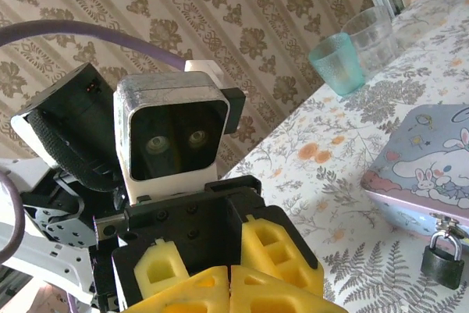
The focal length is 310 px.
From the camera's view, the padlock at 443,256 is located, with respect to the hand, on the right.
Vertical direction in the photo, the cartoon-printed box at 421,162 to the padlock at 443,256: down.
From the cartoon-printed box at 421,162, the jaws are off to the left as seen in the photo.
